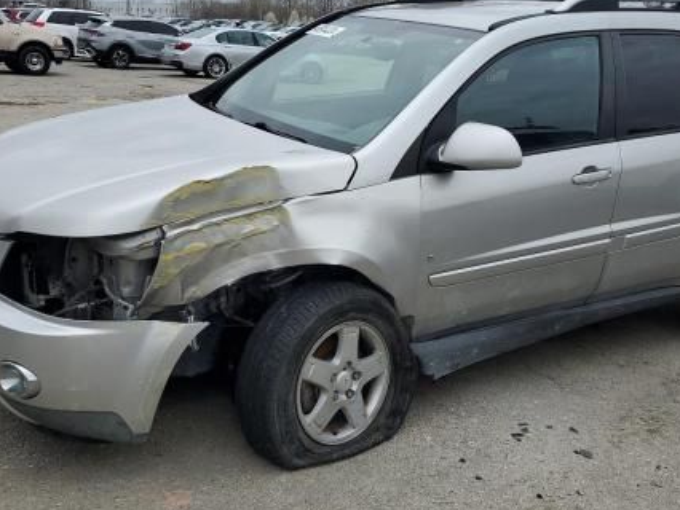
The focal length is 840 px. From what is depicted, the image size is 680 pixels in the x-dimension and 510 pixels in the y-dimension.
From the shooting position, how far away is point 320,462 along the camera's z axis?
10.7 feet

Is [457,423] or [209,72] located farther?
[209,72]

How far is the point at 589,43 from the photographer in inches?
155

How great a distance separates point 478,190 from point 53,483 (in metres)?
1.98

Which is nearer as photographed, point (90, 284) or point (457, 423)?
point (90, 284)

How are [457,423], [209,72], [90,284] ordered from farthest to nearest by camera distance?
[209,72], [457,423], [90,284]

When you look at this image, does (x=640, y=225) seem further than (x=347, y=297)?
Yes

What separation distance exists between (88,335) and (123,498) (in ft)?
2.22

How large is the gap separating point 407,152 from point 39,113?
36.8 ft

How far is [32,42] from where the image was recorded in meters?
20.4

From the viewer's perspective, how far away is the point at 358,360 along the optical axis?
3.29 meters

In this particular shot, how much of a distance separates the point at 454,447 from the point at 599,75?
1869 mm

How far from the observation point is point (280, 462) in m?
3.19

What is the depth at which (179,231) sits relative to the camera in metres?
2.85

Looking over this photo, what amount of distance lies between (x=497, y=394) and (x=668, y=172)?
4.53ft

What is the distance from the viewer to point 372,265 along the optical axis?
324 centimetres

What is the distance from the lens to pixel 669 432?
373 centimetres

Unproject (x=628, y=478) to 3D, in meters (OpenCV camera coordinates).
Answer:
(1.15, 0.89, 3.33)

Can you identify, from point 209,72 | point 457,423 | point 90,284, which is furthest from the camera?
point 209,72

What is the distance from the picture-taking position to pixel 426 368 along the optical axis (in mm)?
3473

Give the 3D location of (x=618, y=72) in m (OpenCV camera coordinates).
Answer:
(1.34, -0.88, 3.98)

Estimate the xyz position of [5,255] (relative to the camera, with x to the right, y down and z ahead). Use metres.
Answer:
(-1.15, 0.00, 2.92)

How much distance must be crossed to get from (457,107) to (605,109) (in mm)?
905
